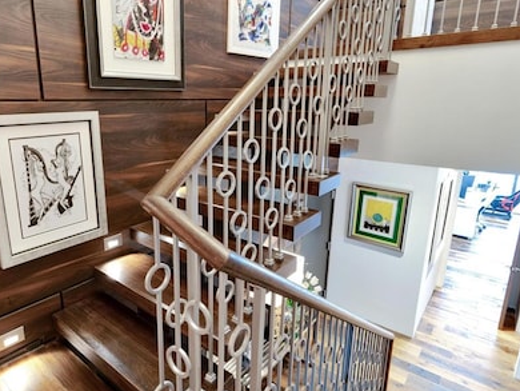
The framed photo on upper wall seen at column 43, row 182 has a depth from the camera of 2.06 m.
